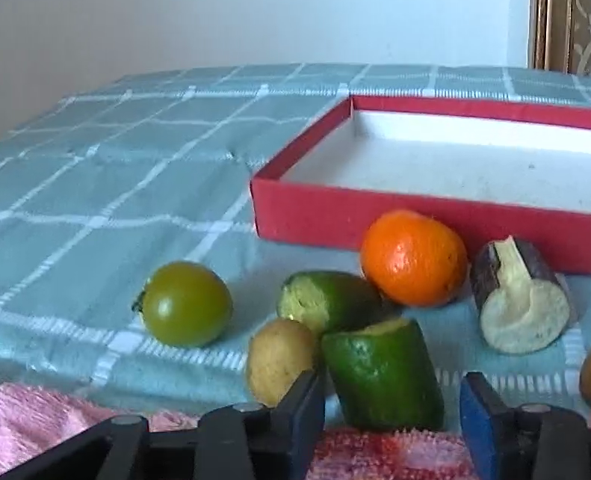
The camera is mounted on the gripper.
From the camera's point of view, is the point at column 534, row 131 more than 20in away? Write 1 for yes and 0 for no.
0
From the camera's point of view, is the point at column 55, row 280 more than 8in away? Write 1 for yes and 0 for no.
1
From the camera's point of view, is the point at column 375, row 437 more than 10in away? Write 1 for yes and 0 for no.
0
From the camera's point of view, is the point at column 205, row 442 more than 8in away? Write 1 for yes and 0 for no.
0
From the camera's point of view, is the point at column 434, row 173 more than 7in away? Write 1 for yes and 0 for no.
1
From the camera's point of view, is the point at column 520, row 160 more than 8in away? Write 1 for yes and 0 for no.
1
